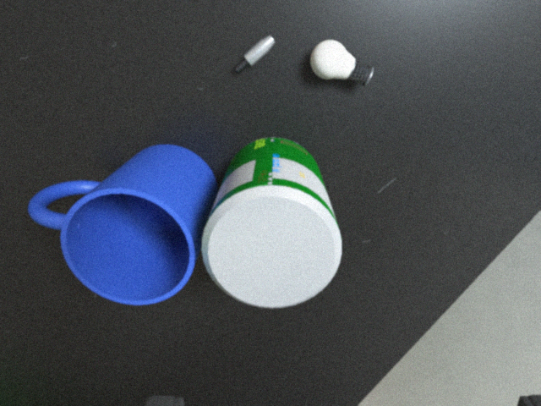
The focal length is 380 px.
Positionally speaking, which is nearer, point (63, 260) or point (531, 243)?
point (63, 260)

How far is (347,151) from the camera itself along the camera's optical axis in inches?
11.30

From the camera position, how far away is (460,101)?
0.891ft

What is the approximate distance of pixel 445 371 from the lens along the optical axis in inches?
27.90

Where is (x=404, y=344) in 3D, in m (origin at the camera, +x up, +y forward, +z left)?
(-0.134, 0.360, -0.127)

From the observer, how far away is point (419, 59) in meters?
0.261

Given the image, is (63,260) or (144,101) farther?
(63,260)

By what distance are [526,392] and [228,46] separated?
2.088 ft

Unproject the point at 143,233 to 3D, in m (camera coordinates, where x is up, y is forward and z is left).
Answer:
(-0.024, 0.298, 0.100)

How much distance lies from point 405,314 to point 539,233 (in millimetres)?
479

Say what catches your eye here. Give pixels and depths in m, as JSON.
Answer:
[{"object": "mug", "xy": [134, 228], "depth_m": 0.294}, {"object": "can", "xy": [272, 227], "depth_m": 0.190}, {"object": "plug", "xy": [255, 53], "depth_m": 0.253}, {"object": "bulb", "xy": [339, 63], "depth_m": 0.241}]

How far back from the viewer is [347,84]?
0.268 m

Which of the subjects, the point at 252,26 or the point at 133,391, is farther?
the point at 133,391

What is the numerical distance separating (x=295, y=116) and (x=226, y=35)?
7.2 centimetres

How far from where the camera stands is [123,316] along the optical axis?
35.2 centimetres

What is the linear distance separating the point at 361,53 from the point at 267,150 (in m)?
0.094

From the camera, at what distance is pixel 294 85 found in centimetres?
26.9

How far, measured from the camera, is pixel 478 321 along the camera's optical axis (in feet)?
2.281
